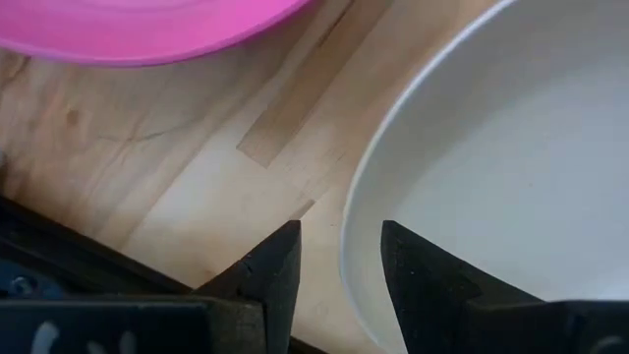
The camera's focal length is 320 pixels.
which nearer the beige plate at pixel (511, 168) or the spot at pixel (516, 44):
The spot at pixel (516, 44).
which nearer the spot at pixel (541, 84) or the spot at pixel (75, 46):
The spot at pixel (75, 46).
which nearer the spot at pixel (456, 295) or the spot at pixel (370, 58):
The spot at pixel (456, 295).
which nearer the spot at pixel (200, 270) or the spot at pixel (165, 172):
The spot at pixel (165, 172).
